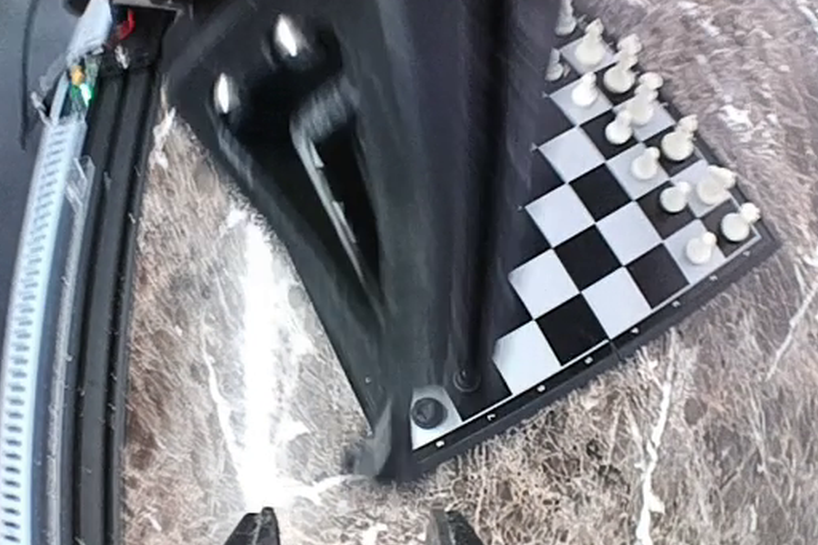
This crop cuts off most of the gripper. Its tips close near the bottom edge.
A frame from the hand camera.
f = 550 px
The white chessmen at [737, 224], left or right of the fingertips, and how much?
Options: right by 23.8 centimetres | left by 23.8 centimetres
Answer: right by 23.8 centimetres
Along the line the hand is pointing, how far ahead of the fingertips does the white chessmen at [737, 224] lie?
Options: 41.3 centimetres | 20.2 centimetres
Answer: 20.2 centimetres
